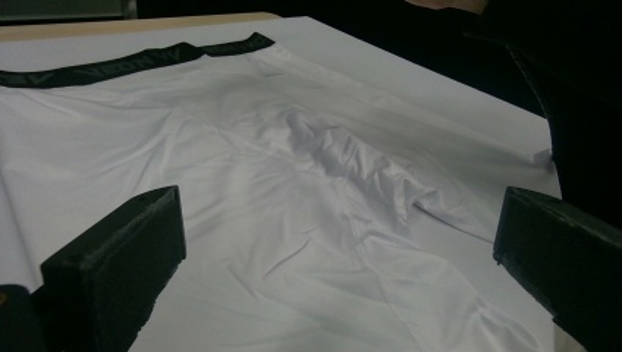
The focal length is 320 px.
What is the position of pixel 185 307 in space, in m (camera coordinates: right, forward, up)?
(-0.061, 0.154, -0.064)

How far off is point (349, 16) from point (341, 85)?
38.1 cm

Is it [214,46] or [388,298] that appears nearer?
[388,298]

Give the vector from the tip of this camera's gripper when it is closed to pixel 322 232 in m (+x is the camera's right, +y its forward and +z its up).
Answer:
(-0.002, 0.098, -0.030)

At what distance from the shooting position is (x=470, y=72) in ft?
1.956

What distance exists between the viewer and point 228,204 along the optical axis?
21.1 cm

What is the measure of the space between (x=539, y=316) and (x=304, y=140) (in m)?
0.212

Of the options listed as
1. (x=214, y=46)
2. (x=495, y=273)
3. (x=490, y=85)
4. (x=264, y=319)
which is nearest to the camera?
(x=264, y=319)

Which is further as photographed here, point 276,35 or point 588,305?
point 276,35

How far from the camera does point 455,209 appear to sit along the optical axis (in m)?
0.267

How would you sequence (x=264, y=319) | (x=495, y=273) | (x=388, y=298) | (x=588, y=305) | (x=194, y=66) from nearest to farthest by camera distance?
(x=588, y=305), (x=264, y=319), (x=388, y=298), (x=495, y=273), (x=194, y=66)

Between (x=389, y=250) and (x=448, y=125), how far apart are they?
9.92 inches

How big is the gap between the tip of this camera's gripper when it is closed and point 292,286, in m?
0.086

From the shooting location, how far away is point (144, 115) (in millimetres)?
264

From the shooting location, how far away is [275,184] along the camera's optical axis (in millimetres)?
236

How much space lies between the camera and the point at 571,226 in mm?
66

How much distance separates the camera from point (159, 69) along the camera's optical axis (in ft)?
1.068

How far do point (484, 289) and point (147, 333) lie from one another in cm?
20.1

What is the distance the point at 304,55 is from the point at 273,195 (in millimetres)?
310

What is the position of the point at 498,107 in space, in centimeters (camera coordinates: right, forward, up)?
(29.4, 49.7, 10.8)

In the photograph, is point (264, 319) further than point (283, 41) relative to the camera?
No

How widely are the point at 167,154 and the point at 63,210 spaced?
7.4cm

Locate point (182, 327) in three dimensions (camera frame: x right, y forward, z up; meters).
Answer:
(-0.060, 0.147, -0.071)

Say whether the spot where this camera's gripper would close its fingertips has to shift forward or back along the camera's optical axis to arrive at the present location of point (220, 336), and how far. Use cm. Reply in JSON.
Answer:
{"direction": "forward", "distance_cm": 3.5}

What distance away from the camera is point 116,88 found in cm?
28.3

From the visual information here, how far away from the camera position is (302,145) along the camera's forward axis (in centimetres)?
28.2

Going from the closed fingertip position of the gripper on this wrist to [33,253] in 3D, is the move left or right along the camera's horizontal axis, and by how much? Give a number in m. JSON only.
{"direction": "left", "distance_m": 0.147}
